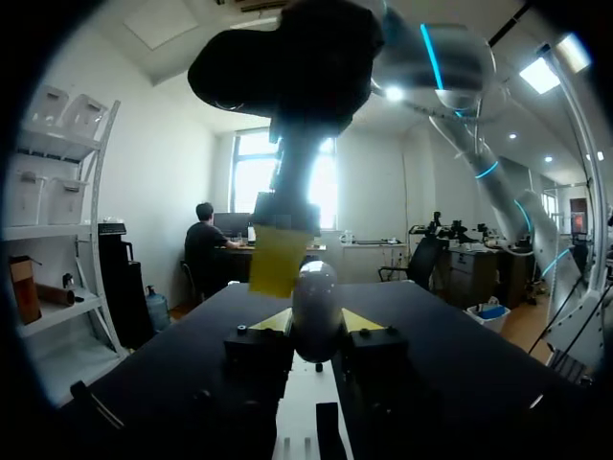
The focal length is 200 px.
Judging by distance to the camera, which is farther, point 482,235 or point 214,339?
point 482,235

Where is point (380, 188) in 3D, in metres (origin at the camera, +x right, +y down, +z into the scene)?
(0.964, -0.684, 2.831)

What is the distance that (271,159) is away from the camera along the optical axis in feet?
9.670

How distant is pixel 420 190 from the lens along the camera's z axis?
9.100 feet

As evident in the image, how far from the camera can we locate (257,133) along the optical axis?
291.7 centimetres

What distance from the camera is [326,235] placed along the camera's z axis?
232.3 cm

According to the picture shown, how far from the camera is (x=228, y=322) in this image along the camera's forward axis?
0.384 m

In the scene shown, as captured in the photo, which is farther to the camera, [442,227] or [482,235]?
[482,235]

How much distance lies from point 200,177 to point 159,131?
1.047 metres

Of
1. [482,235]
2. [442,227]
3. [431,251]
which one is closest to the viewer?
[431,251]

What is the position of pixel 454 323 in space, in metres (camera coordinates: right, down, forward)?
(0.298, 0.191, 0.327)

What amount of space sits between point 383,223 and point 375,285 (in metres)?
2.305

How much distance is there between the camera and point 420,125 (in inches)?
98.33

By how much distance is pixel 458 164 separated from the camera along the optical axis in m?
2.340

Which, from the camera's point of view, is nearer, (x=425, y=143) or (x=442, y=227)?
(x=442, y=227)

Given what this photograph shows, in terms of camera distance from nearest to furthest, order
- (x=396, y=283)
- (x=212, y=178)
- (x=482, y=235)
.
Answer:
(x=396, y=283), (x=482, y=235), (x=212, y=178)

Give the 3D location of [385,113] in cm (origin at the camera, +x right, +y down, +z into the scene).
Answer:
(100.1, -173.4, 239.4)

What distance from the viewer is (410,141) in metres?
2.779

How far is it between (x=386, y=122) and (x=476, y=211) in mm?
1946

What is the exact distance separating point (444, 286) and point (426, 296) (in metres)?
1.534

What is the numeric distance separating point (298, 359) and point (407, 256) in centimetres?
226.3

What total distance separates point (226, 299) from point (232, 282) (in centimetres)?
19.0

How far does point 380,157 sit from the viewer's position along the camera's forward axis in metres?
2.825
